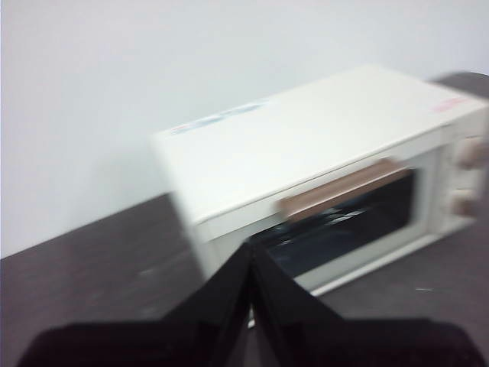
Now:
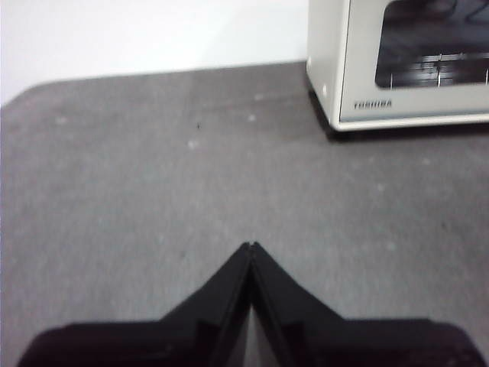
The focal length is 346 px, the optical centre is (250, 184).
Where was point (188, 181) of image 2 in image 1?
out of view
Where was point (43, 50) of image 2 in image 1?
out of view
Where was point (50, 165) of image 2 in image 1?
out of view
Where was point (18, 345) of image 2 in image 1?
out of view
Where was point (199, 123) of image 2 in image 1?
hidden
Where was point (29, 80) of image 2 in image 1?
out of view
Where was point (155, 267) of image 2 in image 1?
out of view
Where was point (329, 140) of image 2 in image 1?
hidden
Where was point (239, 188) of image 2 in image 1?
out of view
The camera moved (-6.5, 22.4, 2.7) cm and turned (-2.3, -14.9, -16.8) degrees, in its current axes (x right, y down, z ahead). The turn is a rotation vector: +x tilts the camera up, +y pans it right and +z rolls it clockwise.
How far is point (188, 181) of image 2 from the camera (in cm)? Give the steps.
Match in image 1: out of view, so can't triangulate
Depth by eye ≈ 36.6 cm
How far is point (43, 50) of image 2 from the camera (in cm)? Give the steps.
Match in image 1: out of view, so can't triangulate
Depth by eye ≈ 64.4 cm
